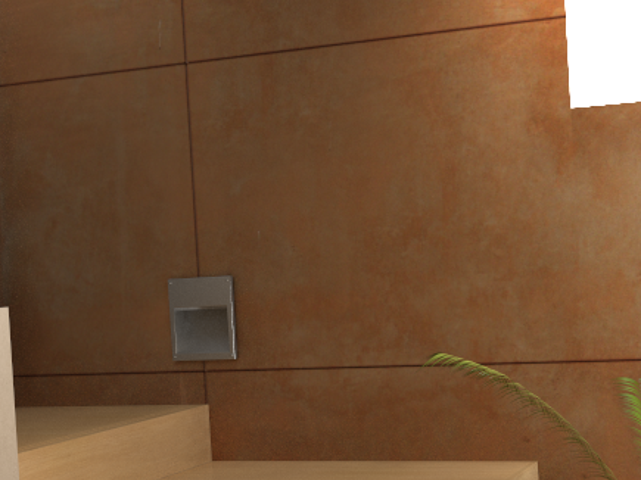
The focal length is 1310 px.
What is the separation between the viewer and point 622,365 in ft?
11.9

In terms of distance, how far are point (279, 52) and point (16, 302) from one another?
124 cm

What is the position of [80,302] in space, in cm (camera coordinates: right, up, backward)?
(-79, -21, -430)

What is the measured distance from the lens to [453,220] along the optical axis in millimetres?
3808

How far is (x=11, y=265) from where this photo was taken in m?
4.41

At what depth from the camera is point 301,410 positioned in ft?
13.1

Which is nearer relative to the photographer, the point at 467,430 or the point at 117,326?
the point at 467,430

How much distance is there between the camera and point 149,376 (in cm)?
420

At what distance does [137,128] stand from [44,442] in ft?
3.97

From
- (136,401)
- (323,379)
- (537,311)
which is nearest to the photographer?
(537,311)

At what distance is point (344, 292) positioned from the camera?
12.9 ft

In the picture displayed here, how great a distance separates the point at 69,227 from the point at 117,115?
40cm

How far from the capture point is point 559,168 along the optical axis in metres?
3.69

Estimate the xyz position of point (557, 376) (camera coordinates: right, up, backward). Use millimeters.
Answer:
(676, -388, -3690)

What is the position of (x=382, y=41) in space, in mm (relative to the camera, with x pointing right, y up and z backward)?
(184, 585, -3891)

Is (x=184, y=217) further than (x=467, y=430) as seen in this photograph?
Yes

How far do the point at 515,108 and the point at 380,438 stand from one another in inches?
41.5

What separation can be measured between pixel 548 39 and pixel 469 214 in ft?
1.78

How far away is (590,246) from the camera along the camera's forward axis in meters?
3.65

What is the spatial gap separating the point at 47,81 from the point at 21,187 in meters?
0.36

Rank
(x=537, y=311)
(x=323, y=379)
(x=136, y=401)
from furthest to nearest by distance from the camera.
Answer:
(x=136, y=401)
(x=323, y=379)
(x=537, y=311)

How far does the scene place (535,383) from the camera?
3.71 meters

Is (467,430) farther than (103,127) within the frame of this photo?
No
